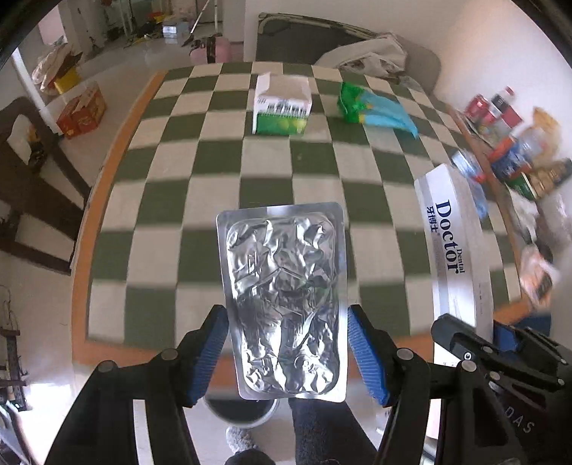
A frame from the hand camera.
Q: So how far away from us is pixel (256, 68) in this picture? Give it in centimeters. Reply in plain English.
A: From where the picture was taken, pixel (256, 68) is about 48.1 centimeters away.
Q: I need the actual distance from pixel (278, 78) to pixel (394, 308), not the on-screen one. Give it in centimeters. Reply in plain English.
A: The vector from pixel (278, 78) to pixel (394, 308) has a length of 41.8 centimeters.
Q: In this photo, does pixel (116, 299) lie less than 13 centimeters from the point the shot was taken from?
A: nope
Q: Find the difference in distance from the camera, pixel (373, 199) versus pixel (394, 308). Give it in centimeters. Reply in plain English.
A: The additional distance from the camera to pixel (373, 199), beyond pixel (394, 308), is 6.6 centimeters.
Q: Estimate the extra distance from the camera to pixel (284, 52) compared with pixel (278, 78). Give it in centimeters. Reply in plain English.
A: The camera's distance to pixel (284, 52) is greater than its distance to pixel (278, 78) by 61.1 centimeters.
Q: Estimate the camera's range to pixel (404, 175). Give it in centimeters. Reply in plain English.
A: The depth of pixel (404, 175) is 38.4 centimeters.
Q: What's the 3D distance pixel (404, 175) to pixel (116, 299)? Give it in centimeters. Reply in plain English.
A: The distance of pixel (404, 175) from pixel (116, 299) is about 51.3 centimeters.
